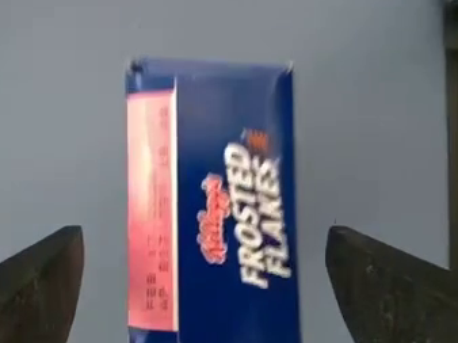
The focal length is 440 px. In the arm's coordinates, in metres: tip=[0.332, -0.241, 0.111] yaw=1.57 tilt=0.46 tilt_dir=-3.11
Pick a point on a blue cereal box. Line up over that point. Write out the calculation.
Blue cereal box: at (210, 212)
Going straight down, the gripper lands at: (207, 244)
Error right in the image ≈ 0.000 m
Error up in the image ≈ 0.008 m
Image right, in the arm's axes = (cos(yaw), sin(yaw)) = (cos(1.57), sin(1.57)) = (0.001, 1.000)
Image up, in the arm's axes = (-sin(yaw), cos(yaw)) = (-1.000, 0.001)
Move = error right × image right + error up × image up = 0.000 × (0.001, 1.000) + 0.008 × (-1.000, 0.001) = (-0.008, 0.000) m
Goal = tip + move = (0.332, -0.241) + (-0.008, 0.000) = (0.324, -0.241) m
Length of the move = √((-0.008)² + 0.000²) = 0.008 m
Already lined up (within 0.02 m)? 0.008 < 0.02, so yes
